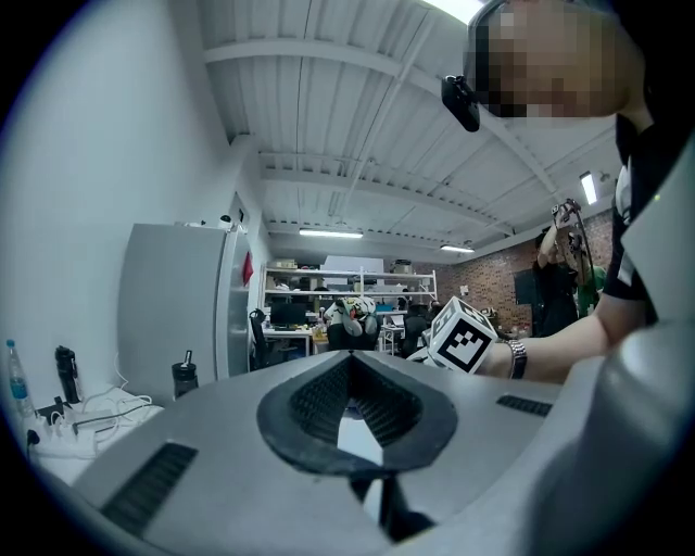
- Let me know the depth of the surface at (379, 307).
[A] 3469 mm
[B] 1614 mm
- A
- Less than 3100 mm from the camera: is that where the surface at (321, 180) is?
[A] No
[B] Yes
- B
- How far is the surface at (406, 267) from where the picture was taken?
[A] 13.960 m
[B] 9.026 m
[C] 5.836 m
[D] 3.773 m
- D
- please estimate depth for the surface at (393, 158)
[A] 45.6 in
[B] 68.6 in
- B
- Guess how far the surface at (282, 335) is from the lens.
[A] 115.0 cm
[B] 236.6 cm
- B
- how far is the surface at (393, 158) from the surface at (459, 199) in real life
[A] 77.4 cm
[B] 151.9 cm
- B
